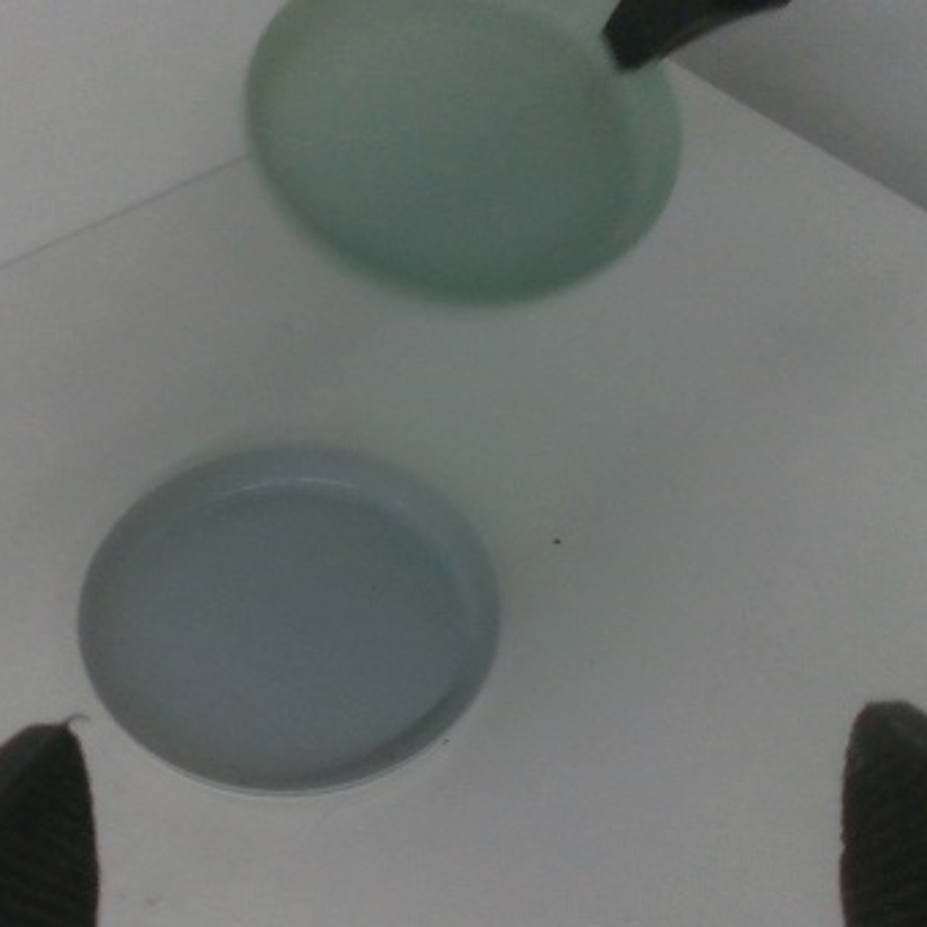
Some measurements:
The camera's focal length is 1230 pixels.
### The mint green bowl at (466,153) is how far from the camera?
Options: 26.3 cm | 7.5 cm | 14.1 cm | 49.0 cm
49.0 cm

### In the gripper frame, where vertically is the mint green bowl compared with the gripper's line of pointing, in cm?
up by 1.4 cm

